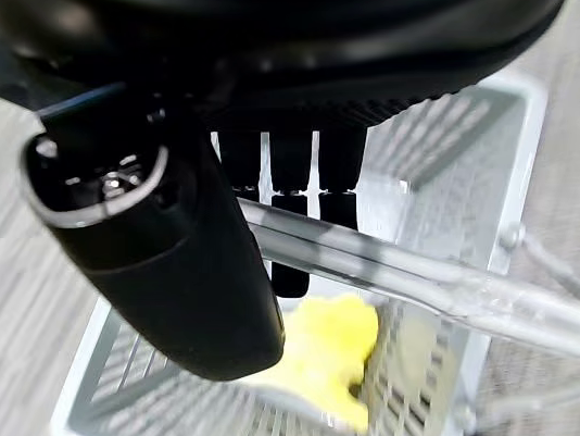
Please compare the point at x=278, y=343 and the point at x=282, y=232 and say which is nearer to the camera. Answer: The point at x=278, y=343 is the nearer one.
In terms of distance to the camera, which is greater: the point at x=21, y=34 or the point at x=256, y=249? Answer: The point at x=256, y=249, it's more distant.
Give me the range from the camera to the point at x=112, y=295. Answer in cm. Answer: Roughly 6.2 centimeters.
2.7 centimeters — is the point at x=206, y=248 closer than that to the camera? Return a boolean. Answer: False
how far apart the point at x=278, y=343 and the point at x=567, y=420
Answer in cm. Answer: Estimated: 63.9 centimeters.
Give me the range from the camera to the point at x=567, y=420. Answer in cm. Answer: I'd say 50.0 centimeters.
